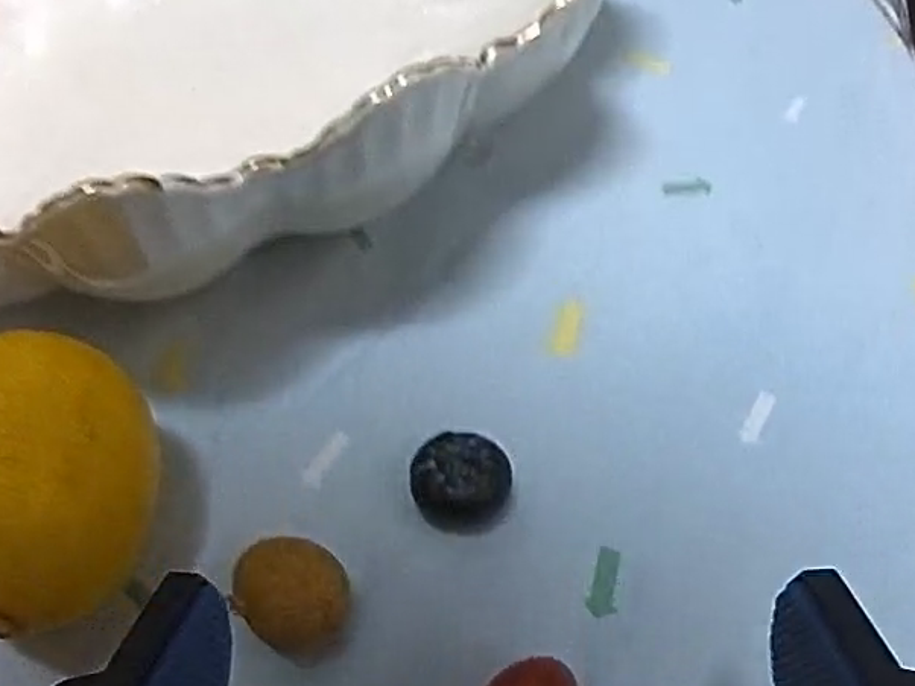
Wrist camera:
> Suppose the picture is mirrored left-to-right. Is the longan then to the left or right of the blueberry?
Right.
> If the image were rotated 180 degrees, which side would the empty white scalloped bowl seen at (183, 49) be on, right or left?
Right.
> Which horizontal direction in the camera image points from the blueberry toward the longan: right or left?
Left.
